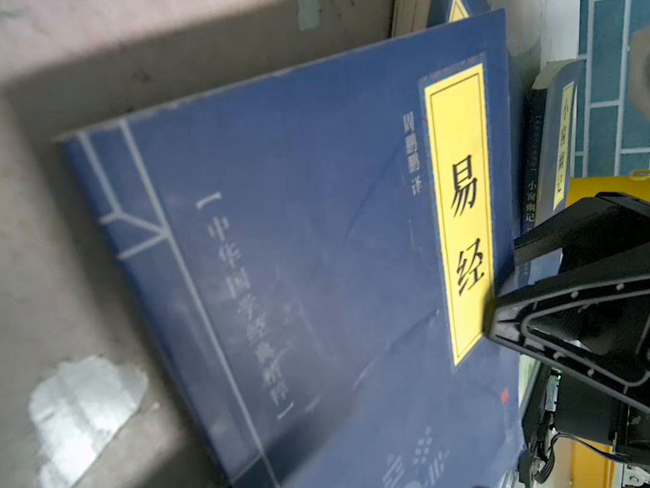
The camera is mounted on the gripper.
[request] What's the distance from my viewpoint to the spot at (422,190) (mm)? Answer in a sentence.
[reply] In this image, the depth of the spot at (422,190) is roughly 128 millimeters.
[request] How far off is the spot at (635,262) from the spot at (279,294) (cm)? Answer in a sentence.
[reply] Measured point to point, the spot at (279,294) and the spot at (635,262) are 13.9 centimeters apart.
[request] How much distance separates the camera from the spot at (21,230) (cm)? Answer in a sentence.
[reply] The spot at (21,230) appears at a camera distance of 6.5 centimeters.
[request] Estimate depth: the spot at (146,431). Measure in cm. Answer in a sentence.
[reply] The estimated depth of the spot at (146,431) from the camera is 8.1 centimeters.
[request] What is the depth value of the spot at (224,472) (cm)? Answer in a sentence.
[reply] The distance between the lens and the spot at (224,472) is 8.5 centimeters.
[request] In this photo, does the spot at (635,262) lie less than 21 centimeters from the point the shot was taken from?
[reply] yes
